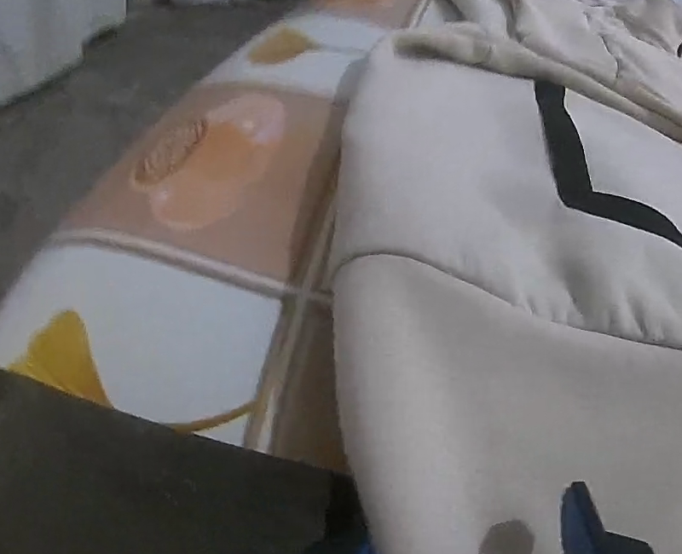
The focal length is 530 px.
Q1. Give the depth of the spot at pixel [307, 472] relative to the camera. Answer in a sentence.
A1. The distance between the lens and the spot at pixel [307, 472] is 11.0 cm.

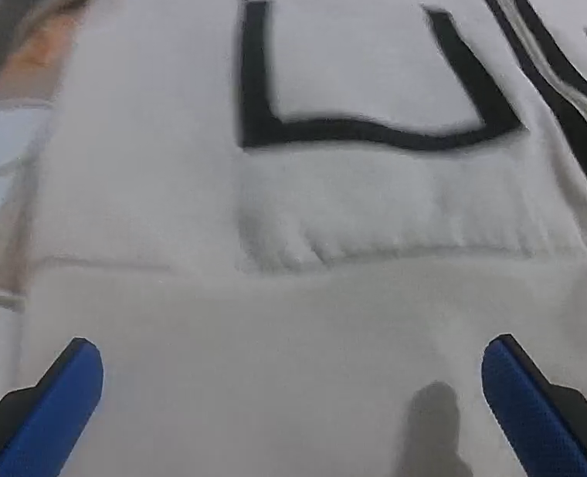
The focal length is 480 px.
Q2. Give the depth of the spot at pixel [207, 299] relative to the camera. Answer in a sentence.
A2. The distance between the lens and the spot at pixel [207, 299] is 14.0 cm.

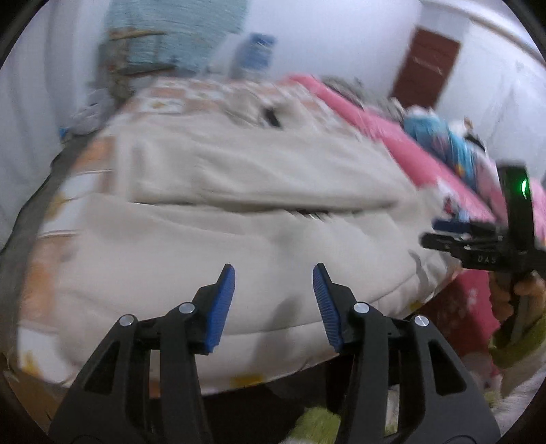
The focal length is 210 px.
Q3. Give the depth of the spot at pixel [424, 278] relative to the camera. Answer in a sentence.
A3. The distance between the lens and the spot at pixel [424, 278] is 19.4 cm.

